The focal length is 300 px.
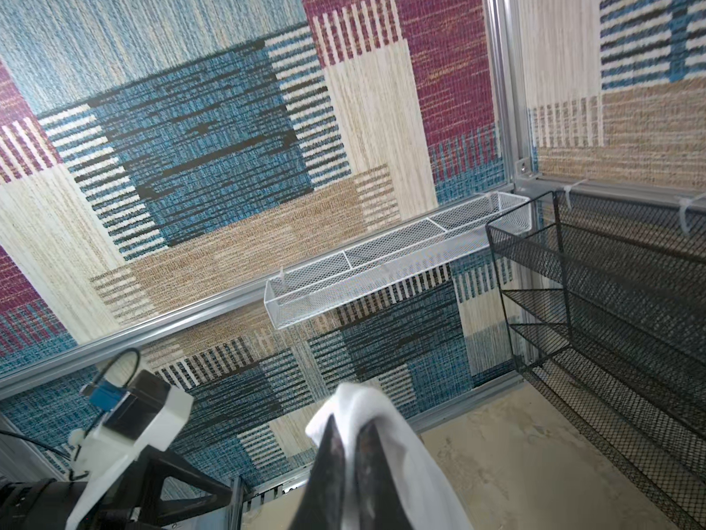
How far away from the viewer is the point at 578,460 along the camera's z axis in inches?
19.58

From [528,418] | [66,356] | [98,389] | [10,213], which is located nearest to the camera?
[98,389]

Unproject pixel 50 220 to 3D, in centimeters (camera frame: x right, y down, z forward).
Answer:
(-45.4, -6.3, 43.9)

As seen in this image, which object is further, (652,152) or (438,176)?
(438,176)

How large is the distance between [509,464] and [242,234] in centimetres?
59.1

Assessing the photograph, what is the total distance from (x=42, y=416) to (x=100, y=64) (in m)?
0.571

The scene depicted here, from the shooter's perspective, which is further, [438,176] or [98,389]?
[438,176]

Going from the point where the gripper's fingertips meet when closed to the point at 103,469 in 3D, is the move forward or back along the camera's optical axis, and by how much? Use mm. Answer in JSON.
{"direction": "forward", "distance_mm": 110}

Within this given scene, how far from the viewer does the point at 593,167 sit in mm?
428

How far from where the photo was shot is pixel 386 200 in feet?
1.768

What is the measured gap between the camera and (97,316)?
0.499 meters

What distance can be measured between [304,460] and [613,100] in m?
0.823

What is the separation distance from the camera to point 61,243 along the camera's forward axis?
45.2 centimetres

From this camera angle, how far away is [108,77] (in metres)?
0.400

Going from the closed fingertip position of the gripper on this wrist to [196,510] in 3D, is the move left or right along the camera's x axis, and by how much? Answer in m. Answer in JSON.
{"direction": "left", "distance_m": 0.139}

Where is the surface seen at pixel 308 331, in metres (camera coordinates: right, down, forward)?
(-0.089, 0.123, 0.594)

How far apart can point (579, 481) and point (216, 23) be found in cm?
83.4

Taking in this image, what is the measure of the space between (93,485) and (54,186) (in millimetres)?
422

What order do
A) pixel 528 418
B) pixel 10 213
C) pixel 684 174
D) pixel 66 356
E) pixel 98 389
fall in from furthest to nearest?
pixel 528 418, pixel 66 356, pixel 10 213, pixel 684 174, pixel 98 389

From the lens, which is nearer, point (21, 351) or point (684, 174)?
point (684, 174)

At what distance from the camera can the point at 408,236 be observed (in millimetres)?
527

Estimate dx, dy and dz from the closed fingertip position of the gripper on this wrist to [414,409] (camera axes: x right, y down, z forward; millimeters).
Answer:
(147, 273, 621)

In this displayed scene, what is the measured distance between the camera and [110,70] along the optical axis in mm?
398

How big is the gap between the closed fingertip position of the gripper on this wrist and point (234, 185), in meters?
0.459

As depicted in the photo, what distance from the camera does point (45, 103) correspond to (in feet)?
1.291

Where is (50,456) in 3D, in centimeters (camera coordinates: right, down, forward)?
(-56.3, 33.3, 54.9)

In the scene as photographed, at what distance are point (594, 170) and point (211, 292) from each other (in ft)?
2.066
